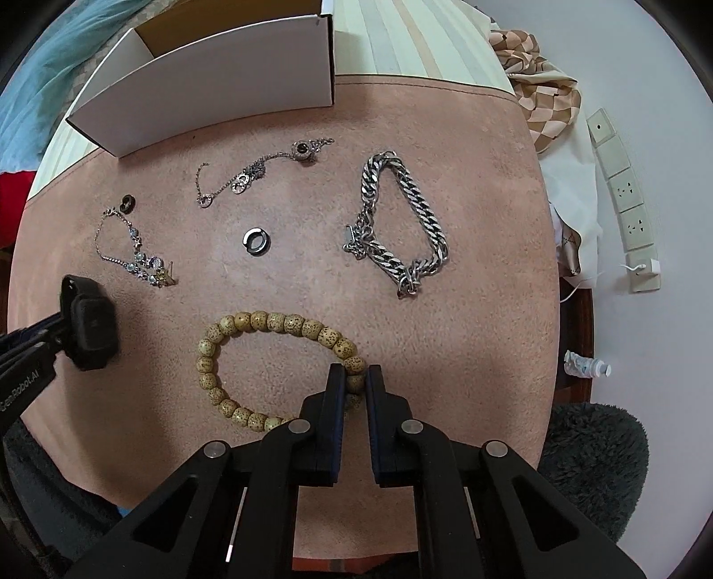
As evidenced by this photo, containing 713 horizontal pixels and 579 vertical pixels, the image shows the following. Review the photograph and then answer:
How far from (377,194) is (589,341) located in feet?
2.367

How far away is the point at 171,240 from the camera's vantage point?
0.433ft

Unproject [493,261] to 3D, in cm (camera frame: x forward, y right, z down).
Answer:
(13.5, 7.6, -2.3)

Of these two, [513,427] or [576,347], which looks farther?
[576,347]

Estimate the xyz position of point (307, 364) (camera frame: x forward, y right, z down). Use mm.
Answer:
(129, -23, 30)

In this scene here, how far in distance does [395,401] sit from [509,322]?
0.086 metres

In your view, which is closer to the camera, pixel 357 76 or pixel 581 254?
pixel 357 76

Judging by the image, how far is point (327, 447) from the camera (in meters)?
0.069

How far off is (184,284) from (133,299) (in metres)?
0.043

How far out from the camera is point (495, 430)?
128mm

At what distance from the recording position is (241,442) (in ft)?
0.408

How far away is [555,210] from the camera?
40.3cm

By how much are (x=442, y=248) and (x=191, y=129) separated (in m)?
0.183

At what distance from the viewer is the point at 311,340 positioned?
130mm

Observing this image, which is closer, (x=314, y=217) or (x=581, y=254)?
(x=314, y=217)

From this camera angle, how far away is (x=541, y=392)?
0.428 feet

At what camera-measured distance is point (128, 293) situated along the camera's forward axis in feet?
0.423
